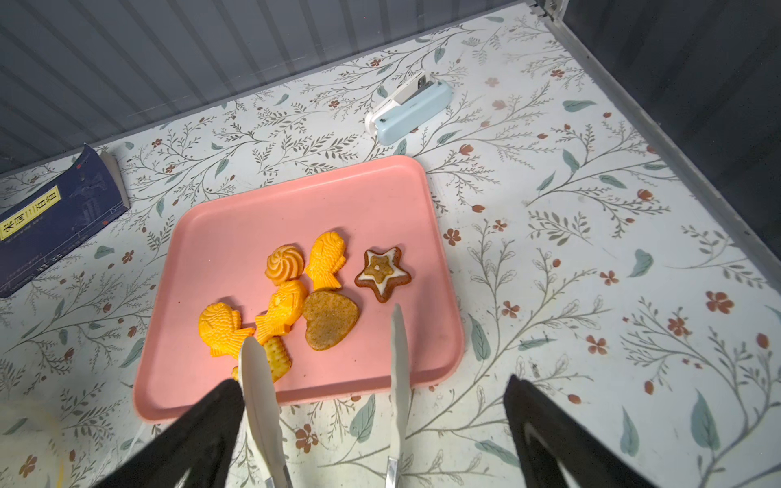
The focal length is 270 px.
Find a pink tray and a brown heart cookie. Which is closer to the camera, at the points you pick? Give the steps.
Pink tray: pixel (370, 200), depth: about 30.2 cm
Brown heart cookie: pixel (332, 312), depth: about 24.1 cm
Compare the depths: 24.1 < 30.2
Closer to the camera: brown heart cookie
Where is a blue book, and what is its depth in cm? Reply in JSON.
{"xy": [74, 205], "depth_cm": 37.9}
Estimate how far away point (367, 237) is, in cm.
28.2
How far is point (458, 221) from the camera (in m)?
0.274
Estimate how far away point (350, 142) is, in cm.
35.0
